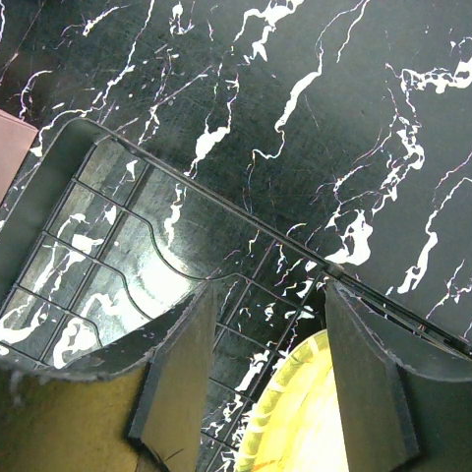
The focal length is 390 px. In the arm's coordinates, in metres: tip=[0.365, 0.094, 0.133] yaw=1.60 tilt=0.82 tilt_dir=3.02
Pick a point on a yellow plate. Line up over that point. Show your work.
Yellow plate: at (293, 435)
Where the gripper would land: (244, 257)
Error right in the picture ~ 0.029 m
Error up in the picture ~ -0.113 m
Picture right, in the arm's axes = (cos(yaw), sin(yaw)) = (cos(1.60), sin(1.60)) = (-0.029, 1.000)
Picture up, in the arm's axes = (-sin(yaw), cos(yaw)) = (-1.000, -0.029)
Move = error right * picture right + error up * picture up = 0.029 * (-0.029, 1.000) + (-0.113) * (-1.000, -0.029) = (0.112, 0.032) m
New position = tip + move = (0.365, 0.094) + (0.112, 0.032) = (0.477, 0.126) m
Distance to move = sqrt(0.112**2 + 0.032**2) = 0.116 m
Already lined up (within 0.02 m)? 0.116 >= 0.02, so no
